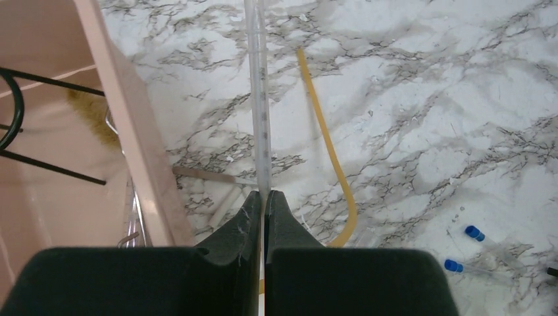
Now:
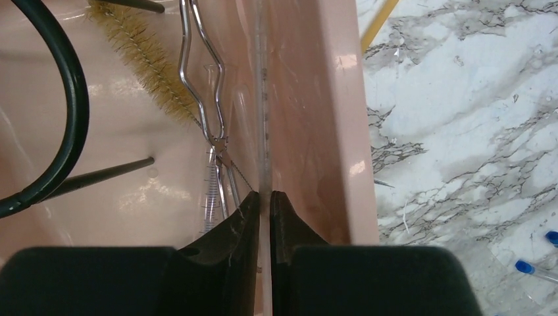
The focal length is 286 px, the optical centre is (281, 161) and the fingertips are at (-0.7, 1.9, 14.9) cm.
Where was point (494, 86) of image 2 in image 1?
[347, 107]
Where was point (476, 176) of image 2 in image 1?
[361, 178]
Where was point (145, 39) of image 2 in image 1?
[95, 108]
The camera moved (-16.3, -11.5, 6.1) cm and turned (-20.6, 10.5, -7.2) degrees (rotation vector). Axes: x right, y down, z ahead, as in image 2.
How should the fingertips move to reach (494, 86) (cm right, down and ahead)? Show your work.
Same point in image 1: (347, 107)
Lens distortion: small
Without the rotation = (347, 107) rotated by (20.6, -10.5, 7.2) degrees = (312, -2)
Parallax in x = 312 - 494 = -182 px
Pixels from centre = 312 - 281 = 31 px
Depth = (focal length * move right - pixels from centre * move ahead) / parallax = (286 * (-16.3) - 31 * 6.1) / (-182) = (-4661.8 - 189.1) / (-182) = -4850.9 / (-182) = 26.7 cm
Right of the camera: about 20.2 cm
Down from the camera: about -7.0 cm
From the fingertips = (right, down, depth) - fingertips = (20.2, -7.0, 26.7) - (-0.7, 1.9, 14.9) = (20.9, -8.9, 11.8) cm
Between the fingers? no
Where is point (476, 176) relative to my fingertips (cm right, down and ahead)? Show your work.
Same point in image 1: (361, 178)
Lens distortion: small
Without the rotation = (361, 178) rotated by (20.6, -10.5, 7.2) degrees = (312, 81)
Parallax in x = 312 - 476 = -164 px
Pixels from centre = 312 - 281 = 31 px
Depth = (focal length * move right - pixels from centre * move ahead) / parallax = (286 * (-16.3) - 31 * 6.1) / (-164) = (-4661.8 - 189.1) / (-164) = -4850.9 / (-164) = 29.6 cm
Right of the camera: about 20.4 cm
Down from the camera: about 1.6 cm
From the fingertips = (right, down, depth) - fingertips = (20.4, 1.6, 29.6) - (-0.7, 1.9, 14.9) = (21.1, -0.3, 14.7) cm
Between the fingers? no
